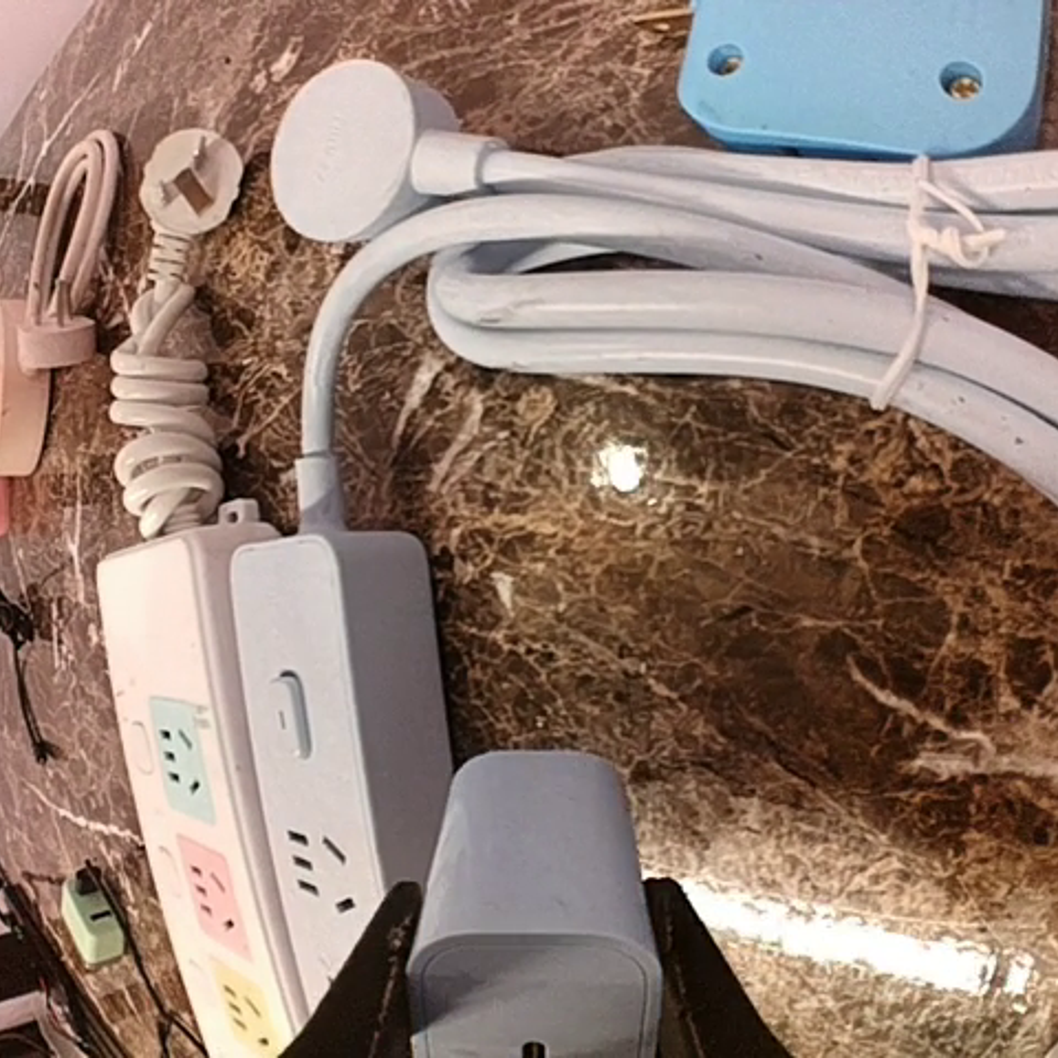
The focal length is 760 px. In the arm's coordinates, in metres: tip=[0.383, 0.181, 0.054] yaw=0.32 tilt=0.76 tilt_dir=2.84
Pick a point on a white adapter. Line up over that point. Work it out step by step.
White adapter: at (534, 959)
Going straight down, the gripper lands at: (681, 811)
Error right in the picture ~ 0.016 m, after correcting for the viewing angle (in raw pixels, the point is left of the landing spot)
Error up in the picture ~ 0.010 m, after correcting for the viewing angle (in raw pixels, the point is below the landing spot)
Picture right, in the arm's axes = (cos(yaw), sin(yaw)) = (cos(0.32), sin(0.32)) = (0.949, 0.315)
Picture up, in the arm's axes = (-sin(yaw), cos(yaw)) = (-0.315, 0.949)
Move = error right * picture right + error up * picture up = 0.016 * (0.949, 0.315) + 0.010 * (-0.315, 0.949) = (0.012, 0.015) m
Target = tip + move = (0.383, 0.181) + (0.012, 0.015) = (0.395, 0.196) m
Distance to move = sqrt(0.012**2 + 0.015**2) = 0.019 m
Lined up to begin with (within 0.02 m)? 0.019 < 0.02, so yes
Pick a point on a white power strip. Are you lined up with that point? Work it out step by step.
White power strip: at (166, 596)
Going straight down, the gripper lands at: (681, 811)
Error right in the picture ~ -0.129 m
Error up in the picture ~ 0.032 m
Picture right, in the arm's axes = (cos(yaw), sin(yaw)) = (cos(0.32), sin(0.32)) = (0.949, 0.315)
Picture up, in the arm's axes = (-sin(yaw), cos(yaw)) = (-0.315, 0.949)
Move = error right * picture right + error up * picture up = -0.129 * (0.949, 0.315) + 0.032 * (-0.315, 0.949) = (-0.133, -0.010) m
Target = tip + move = (0.383, 0.181) + (-0.133, -0.010) = (0.250, 0.171) m
Distance to move = sqrt((-0.133)**2 + (-0.010)**2) = 0.133 m
Lined up (within 0.02 m)? 0.133 >= 0.02, so no
